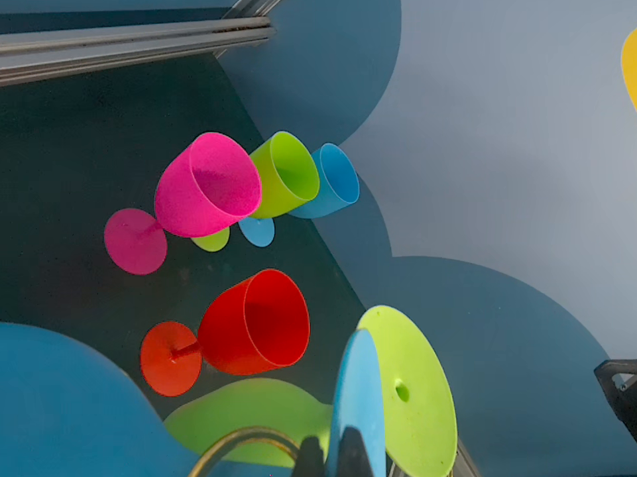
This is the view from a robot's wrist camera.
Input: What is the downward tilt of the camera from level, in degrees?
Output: 34°
